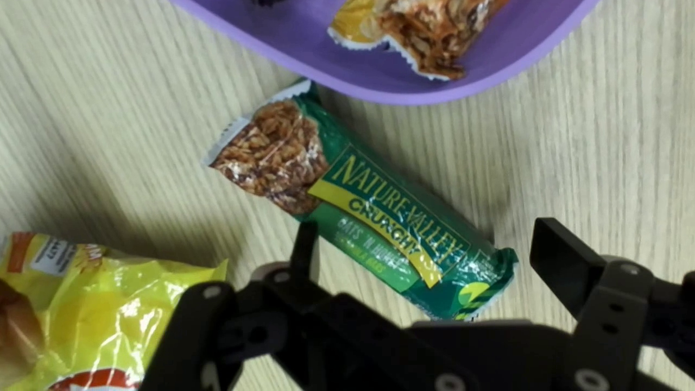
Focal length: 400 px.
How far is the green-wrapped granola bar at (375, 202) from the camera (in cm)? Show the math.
Actual size ~ 12.6 cm
Edge pixels: (247, 116), (503, 288)
Size in the image = sqrt((503 - 247)**2 + (288 - 116)**2) = 308 px
Distance = focal length * actual size / size in the image = 400 * 12.6 / 308 = 16.4 cm
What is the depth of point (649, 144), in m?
0.162
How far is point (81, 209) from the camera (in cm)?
18.6
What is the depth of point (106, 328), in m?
0.163
